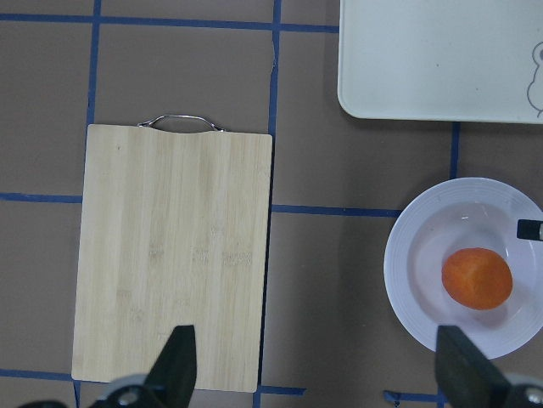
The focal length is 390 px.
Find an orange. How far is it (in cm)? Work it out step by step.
Pixel: (476, 275)
Edge pixels: (477, 247), (477, 308)
Size in pixels = 308 - 247 = 61 px
Real size ≈ 7.1 cm
Depth = focal length · real size / size in pixels = 390 · 7.1 / 61 = 45.4 cm
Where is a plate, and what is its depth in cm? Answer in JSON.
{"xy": [470, 212], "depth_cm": 49.5}
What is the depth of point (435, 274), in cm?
50.9
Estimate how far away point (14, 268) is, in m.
0.53
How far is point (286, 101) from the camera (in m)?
0.52
